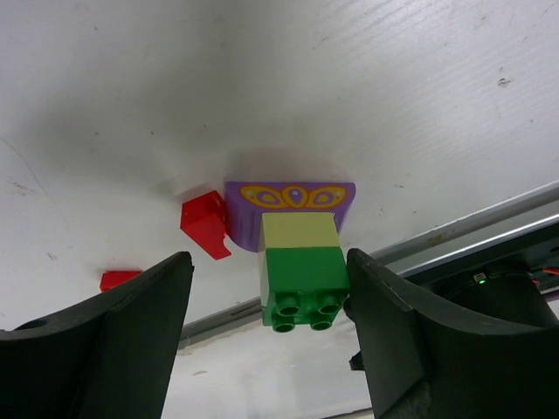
Is the surface at [422, 48] nearer the camera than the surface at [52, 182] is?

yes

Measure the straight-line distance from the surface at [382, 105] to the surface at [229, 403]. Answer in centimeters. Roughly is fine.

45 cm

For my depth test, please say which of the surface at [232, 26] and the surface at [229, 403] is the farther object.

the surface at [229, 403]

Given the surface at [382, 105] and the surface at [537, 133], return the one closer to the camera.

the surface at [382, 105]

Check whether the distance from the camera to the surface at [112, 240] exceeds 10 cm.

yes

how far apart the surface at [52, 182] and the surface at [112, 240]
Answer in centimeters. Roughly is fine.

4 cm

How far do you reckon the surface at [537, 133] is from the surface at [422, 48]? Answer in centimeters. Roughly is fine.

8 cm

